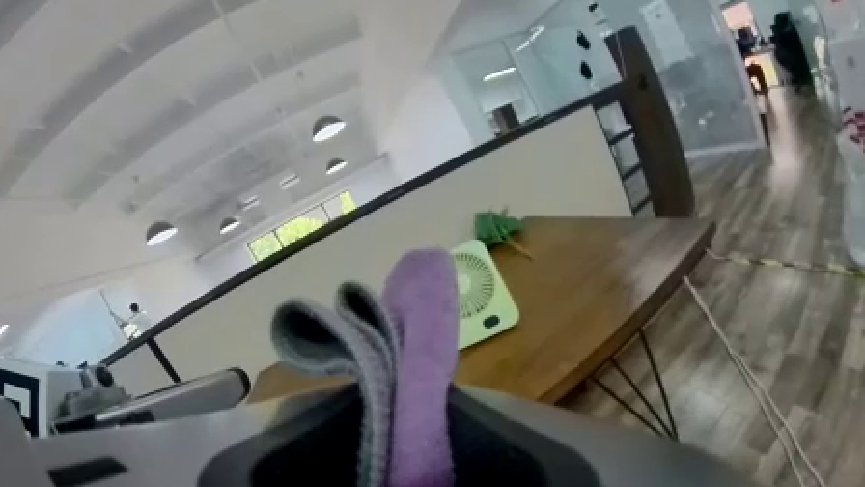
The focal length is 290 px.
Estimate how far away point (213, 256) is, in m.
5.088
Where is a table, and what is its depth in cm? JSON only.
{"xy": [599, 285], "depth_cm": 42.2}
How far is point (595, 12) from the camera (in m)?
1.131
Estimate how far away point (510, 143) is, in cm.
92.9
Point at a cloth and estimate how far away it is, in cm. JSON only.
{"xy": [408, 360], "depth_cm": 9.5}
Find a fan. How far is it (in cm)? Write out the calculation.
Pixel: (483, 294)
Edges: (483, 244), (489, 338)
Apparent size = sqrt((489 - 483)**2 + (338 - 244)**2) = 94 px
Physical size ~ 15.8 cm
Depth = focal length * physical size / apparent size = 290 * 15.8 / 94 = 48.7 cm
